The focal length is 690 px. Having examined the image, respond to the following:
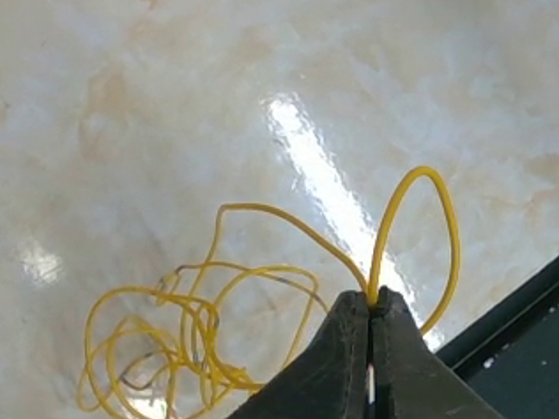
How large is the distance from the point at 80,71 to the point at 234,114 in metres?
0.06

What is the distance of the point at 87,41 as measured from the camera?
0.29 meters

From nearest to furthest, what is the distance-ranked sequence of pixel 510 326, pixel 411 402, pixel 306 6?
1. pixel 411 402
2. pixel 306 6
3. pixel 510 326

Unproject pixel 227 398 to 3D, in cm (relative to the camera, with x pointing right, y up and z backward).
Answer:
(-2.2, -8.2, -30.2)

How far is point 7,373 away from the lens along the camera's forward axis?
28.1 centimetres

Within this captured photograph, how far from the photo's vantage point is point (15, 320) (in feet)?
0.93

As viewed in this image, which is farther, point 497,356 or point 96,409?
point 497,356

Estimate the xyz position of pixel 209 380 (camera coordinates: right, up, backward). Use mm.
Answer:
(-29, -73, -300)

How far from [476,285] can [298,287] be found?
0.303 feet

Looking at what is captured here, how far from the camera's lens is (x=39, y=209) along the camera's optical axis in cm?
28.7

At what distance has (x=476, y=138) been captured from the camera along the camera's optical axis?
338 mm

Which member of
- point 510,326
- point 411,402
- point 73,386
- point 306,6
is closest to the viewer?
point 411,402

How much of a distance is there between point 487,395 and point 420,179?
4.42 inches

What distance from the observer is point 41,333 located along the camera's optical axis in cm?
28.4

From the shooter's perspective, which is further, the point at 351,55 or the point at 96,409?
the point at 351,55

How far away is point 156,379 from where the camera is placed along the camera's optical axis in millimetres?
294

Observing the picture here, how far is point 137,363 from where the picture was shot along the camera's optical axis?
0.961 ft

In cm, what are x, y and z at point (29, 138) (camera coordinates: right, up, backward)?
(-9.8, 2.8, -28.7)

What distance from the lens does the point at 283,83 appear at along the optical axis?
0.31 meters

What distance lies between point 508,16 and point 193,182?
0.600 feet

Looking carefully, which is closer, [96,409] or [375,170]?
[96,409]

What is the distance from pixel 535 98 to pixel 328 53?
0.12m

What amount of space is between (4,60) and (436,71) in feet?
0.62
